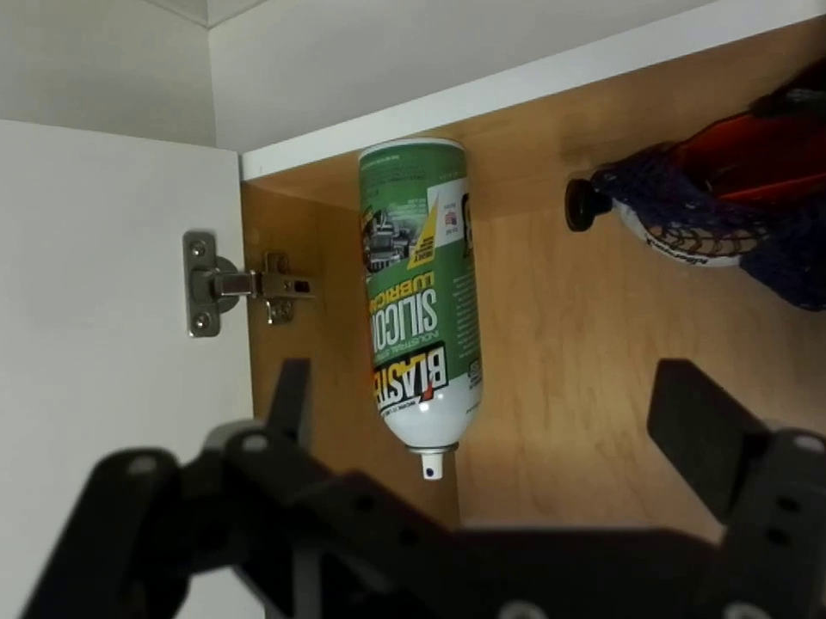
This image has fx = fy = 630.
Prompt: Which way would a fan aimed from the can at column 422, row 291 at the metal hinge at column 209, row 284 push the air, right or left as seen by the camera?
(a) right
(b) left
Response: b

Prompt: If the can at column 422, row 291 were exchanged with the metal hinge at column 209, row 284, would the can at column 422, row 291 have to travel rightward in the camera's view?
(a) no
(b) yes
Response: a

